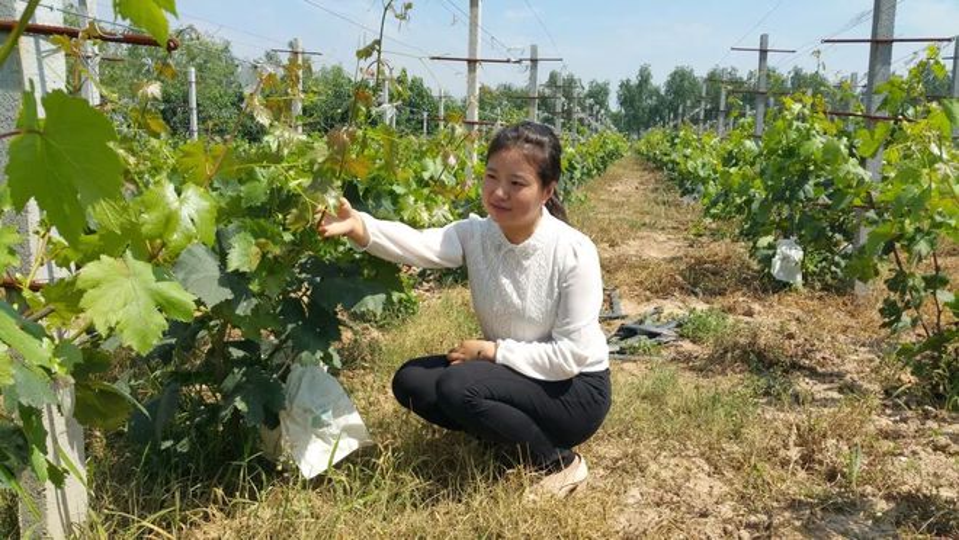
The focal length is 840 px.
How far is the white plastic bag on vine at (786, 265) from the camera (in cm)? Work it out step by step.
Edges: (788, 238), (788, 284)
Real size ≈ 32.5 cm
Apparent size = 284 - 238 = 46 px
Depth = focal length * real size / apparent size = 840 * 32.5 / 46 = 593.5 cm
